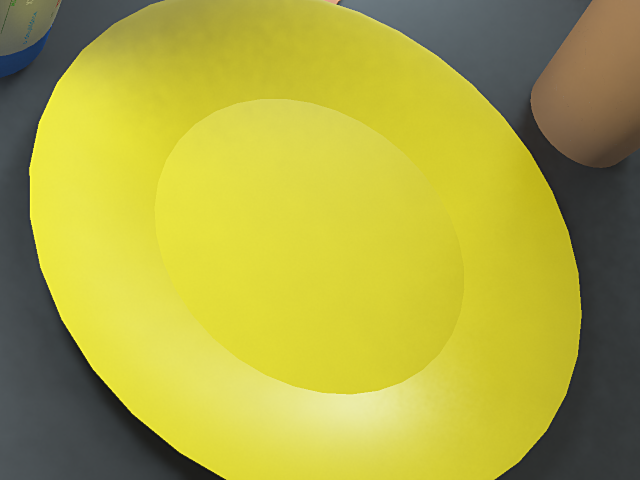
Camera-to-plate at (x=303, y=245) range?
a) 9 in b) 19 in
b)

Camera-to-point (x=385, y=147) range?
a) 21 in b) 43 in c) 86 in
a)

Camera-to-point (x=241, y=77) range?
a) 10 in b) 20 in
b)

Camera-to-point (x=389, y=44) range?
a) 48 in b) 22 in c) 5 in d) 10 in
b)

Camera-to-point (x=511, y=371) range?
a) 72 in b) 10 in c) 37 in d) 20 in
d)

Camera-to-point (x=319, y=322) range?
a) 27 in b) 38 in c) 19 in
c)

